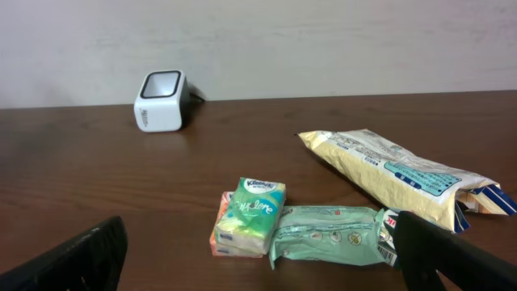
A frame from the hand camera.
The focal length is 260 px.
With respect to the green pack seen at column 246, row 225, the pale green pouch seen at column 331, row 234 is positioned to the right in the frame.
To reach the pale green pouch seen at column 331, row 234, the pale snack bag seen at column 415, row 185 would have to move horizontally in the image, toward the left.
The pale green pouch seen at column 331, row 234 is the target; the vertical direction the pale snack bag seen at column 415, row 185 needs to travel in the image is down.
